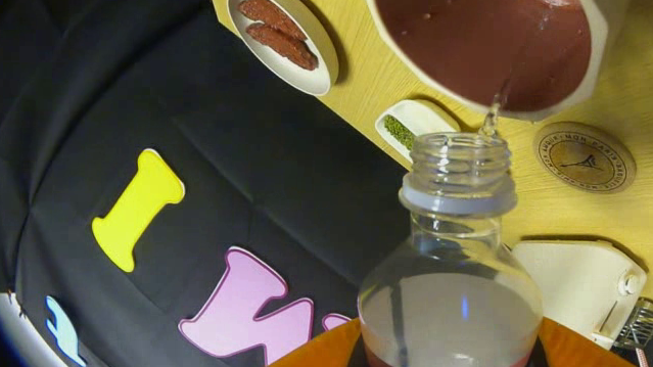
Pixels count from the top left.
### is the cup at (496, 9) more distant from the lens than the coaster at (585, 156)
no

### is the bottle at (449, 311) more distant from the lens than pixel (423, 70)
no

### is pixel (537, 316) more distant from the lens than pixel (336, 342)
no

